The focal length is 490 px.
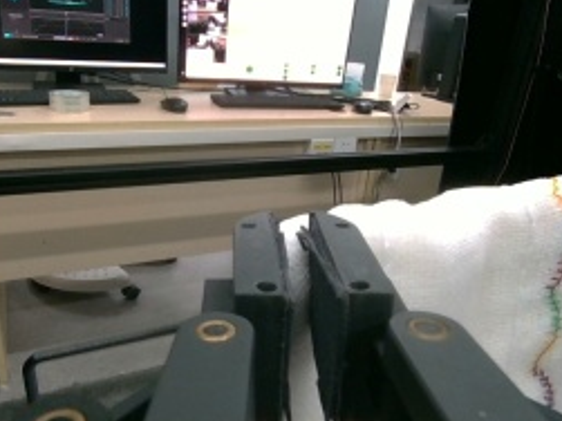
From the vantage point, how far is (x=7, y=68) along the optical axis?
4.520ft

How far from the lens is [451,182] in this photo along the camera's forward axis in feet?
4.890

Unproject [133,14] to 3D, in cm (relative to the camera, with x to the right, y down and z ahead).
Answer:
(-46.2, -61.0, 149.5)

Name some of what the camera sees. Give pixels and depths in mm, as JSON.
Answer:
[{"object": "white cloth", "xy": [482, 260], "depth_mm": 147}]

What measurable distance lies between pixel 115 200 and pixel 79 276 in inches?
21.17

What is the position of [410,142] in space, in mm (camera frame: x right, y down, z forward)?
(435, -230, 1695)

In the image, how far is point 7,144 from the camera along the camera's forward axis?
1058mm

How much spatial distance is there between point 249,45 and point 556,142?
3.212 ft

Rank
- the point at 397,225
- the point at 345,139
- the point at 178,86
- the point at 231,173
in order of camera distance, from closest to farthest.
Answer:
the point at 397,225, the point at 231,173, the point at 345,139, the point at 178,86

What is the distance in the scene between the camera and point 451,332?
6.9 cm

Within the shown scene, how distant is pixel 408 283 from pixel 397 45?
226.99 inches

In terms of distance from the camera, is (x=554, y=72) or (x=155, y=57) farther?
(x=155, y=57)

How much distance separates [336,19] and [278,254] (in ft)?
5.830

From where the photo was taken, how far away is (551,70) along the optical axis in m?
1.356

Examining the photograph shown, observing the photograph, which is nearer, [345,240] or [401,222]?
[345,240]

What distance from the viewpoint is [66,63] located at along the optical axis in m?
1.446

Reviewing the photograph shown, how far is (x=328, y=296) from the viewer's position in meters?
0.086

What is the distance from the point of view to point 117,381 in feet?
4.501
